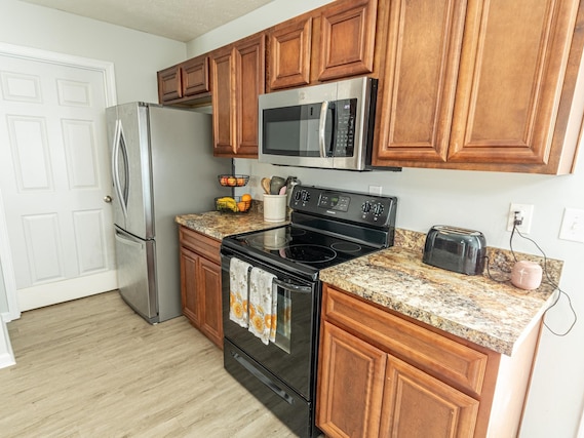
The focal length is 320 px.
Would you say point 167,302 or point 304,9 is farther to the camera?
point 167,302

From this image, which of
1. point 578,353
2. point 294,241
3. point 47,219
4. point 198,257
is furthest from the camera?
point 47,219

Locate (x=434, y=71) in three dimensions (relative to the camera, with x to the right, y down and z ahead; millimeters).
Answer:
(566, -587, 1276)

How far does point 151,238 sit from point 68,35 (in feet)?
6.19

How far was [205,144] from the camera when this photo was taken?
8.61 feet

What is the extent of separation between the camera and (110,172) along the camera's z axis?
3056mm

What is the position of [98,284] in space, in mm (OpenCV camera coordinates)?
(-1927, 652, 3144)

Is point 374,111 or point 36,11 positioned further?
point 36,11

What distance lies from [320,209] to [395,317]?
99 centimetres

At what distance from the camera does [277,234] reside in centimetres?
206

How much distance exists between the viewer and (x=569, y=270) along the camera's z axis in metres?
1.29

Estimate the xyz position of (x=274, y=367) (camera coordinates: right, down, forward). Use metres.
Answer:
(-0.09, 0.79, 1.70)

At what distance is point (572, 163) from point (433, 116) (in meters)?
0.53

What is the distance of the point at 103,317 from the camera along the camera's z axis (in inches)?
108

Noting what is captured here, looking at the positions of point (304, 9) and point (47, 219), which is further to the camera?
point (47, 219)

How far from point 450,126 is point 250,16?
6.76ft

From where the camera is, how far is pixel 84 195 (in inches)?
116

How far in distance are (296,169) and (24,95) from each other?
7.59 feet

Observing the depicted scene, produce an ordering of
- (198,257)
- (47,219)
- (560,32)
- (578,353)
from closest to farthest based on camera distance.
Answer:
(560,32) → (578,353) → (198,257) → (47,219)

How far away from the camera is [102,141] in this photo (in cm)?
299

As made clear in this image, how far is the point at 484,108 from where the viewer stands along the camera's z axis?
3.84 feet

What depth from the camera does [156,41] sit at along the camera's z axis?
3129mm

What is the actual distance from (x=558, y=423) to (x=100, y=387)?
7.79 ft
